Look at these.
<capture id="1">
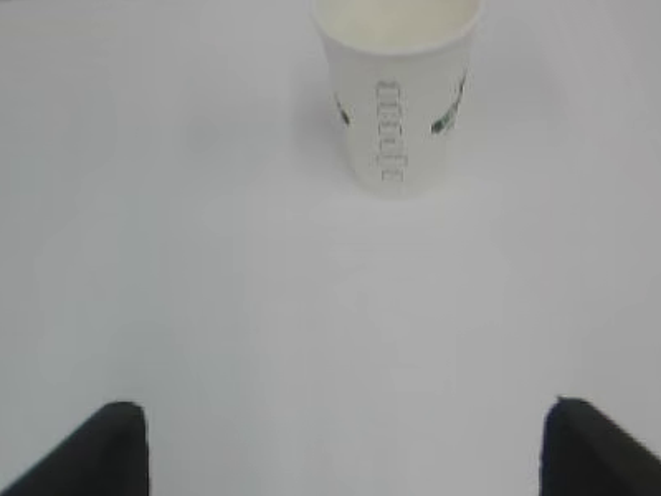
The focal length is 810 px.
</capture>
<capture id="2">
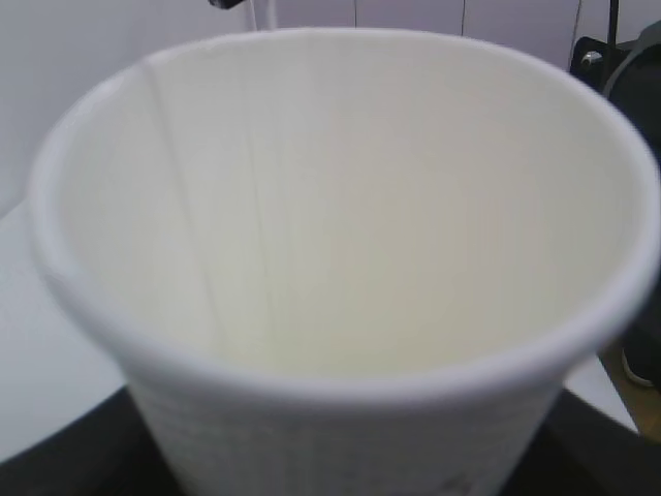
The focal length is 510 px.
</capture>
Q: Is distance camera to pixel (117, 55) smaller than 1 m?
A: Yes.
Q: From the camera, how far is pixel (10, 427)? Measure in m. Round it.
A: About 0.35 m from the camera.
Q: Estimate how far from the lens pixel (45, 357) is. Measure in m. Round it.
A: Somewhere near 0.41 m.
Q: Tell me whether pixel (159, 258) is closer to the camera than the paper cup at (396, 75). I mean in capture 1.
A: No.
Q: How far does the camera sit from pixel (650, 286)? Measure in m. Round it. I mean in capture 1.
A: Its depth is about 0.43 m.
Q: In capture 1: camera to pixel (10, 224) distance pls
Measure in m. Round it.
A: The camera is 0.49 m from pixel (10, 224).
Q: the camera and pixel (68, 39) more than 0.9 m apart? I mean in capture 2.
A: No.
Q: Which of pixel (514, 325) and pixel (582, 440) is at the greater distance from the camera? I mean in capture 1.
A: Pixel (514, 325) lies farther out.
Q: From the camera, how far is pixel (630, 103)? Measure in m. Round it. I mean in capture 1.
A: Depth: 0.52 m.
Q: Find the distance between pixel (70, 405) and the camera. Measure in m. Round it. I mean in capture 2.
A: Its depth is about 0.37 m.
